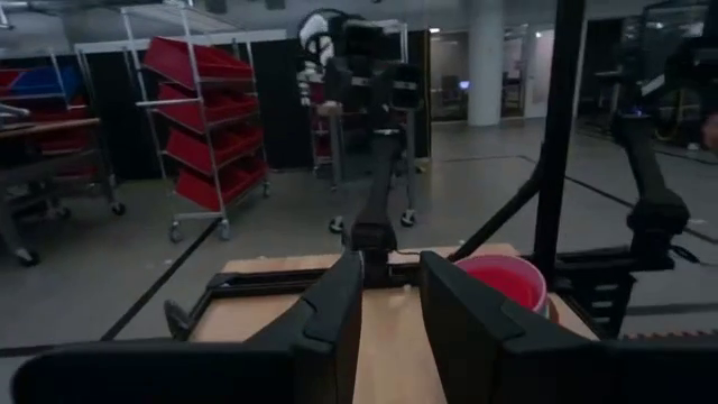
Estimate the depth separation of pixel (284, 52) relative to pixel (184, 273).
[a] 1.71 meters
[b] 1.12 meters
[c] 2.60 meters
a
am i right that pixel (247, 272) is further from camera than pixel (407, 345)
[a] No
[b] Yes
b
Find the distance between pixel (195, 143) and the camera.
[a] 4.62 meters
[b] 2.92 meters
b
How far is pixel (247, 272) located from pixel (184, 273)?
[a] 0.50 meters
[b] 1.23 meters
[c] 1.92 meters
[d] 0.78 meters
c
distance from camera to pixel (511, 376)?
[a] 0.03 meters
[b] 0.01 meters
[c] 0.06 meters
c
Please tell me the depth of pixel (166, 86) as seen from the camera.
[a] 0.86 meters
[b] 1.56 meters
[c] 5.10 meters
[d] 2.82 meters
d
